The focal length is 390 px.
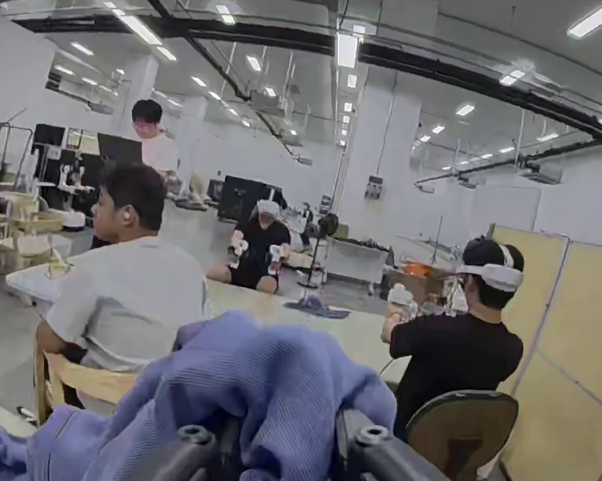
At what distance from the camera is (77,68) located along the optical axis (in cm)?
698.9

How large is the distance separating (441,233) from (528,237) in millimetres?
4690

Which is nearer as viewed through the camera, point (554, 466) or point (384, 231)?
point (554, 466)

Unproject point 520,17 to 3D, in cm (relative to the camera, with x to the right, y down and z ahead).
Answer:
(383.9, -390.7, 545.6)

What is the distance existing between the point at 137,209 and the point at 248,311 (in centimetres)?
141.1

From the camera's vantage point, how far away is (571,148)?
6.860m

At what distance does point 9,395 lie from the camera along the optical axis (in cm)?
155.5

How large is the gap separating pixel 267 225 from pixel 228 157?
4849 millimetres

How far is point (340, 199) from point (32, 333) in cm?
493.0

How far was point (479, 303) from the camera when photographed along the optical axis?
124.9 cm

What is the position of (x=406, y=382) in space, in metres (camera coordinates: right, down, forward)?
(0.375, 0.504, 1.303)

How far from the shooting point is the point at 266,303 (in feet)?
8.811

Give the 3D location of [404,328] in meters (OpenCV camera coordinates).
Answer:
(0.364, 0.309, 1.326)

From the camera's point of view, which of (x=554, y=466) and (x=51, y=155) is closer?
(x=554, y=466)

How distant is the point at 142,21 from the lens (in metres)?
5.148

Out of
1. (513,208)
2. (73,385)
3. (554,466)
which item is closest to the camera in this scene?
(73,385)

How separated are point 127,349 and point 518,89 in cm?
658.4

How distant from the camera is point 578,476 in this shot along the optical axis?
47.37 inches

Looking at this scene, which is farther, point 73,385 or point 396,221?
point 396,221

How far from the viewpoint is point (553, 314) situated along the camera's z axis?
189.2cm

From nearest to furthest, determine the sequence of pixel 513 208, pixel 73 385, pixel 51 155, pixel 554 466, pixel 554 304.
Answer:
pixel 73 385, pixel 554 466, pixel 554 304, pixel 513 208, pixel 51 155

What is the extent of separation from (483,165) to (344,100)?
300.4 cm

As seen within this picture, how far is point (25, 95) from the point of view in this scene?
499.9cm
